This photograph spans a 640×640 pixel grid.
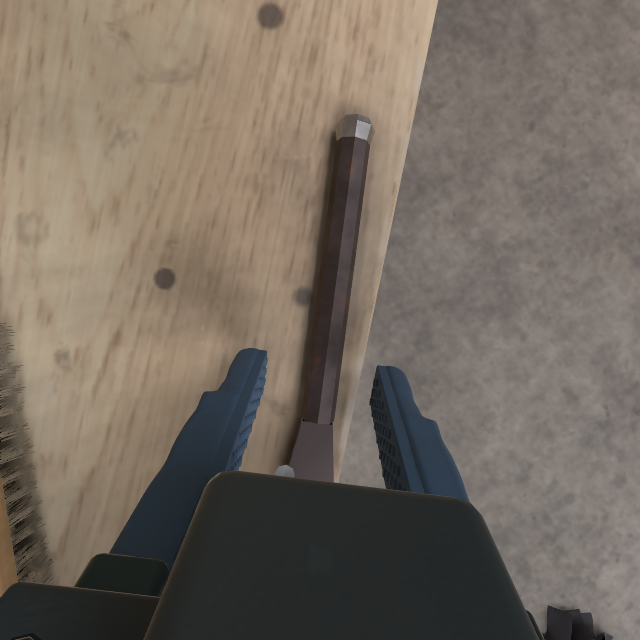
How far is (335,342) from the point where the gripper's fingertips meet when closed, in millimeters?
16

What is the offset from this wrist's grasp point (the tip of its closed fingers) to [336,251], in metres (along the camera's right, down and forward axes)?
(0.007, -0.050, 0.004)

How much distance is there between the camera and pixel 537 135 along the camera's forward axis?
108.6cm

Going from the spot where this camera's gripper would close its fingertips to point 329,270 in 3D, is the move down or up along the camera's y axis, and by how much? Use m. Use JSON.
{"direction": "up", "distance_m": 0.042}

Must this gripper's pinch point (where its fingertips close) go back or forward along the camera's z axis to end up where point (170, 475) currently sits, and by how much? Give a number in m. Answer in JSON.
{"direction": "back", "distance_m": 0.076}

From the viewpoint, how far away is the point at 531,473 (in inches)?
43.43

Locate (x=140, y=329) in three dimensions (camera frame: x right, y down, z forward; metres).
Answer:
(-0.078, 0.004, 0.184)

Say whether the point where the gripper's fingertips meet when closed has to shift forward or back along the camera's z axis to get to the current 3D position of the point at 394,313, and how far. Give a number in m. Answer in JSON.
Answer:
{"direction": "forward", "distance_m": 0.922}

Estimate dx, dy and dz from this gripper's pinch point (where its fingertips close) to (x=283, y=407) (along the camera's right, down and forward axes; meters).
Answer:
(-0.016, 0.016, 0.019)

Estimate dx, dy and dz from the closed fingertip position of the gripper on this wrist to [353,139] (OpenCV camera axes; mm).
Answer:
(14, -94, 3)

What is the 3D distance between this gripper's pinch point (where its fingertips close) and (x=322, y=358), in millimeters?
9

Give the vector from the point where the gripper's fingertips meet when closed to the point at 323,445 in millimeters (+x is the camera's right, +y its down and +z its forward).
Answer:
(2, 29, 7)

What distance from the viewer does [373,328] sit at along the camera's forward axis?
1.089 metres

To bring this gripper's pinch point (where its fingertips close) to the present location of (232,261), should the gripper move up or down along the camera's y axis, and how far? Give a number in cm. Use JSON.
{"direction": "up", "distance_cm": 4.8}

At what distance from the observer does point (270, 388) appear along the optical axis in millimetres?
186

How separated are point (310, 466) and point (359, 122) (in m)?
0.140

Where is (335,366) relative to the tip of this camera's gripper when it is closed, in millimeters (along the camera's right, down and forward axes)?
(6, -3, 7)

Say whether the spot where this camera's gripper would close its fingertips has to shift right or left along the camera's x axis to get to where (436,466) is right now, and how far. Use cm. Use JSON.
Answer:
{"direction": "right", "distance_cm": 2.9}
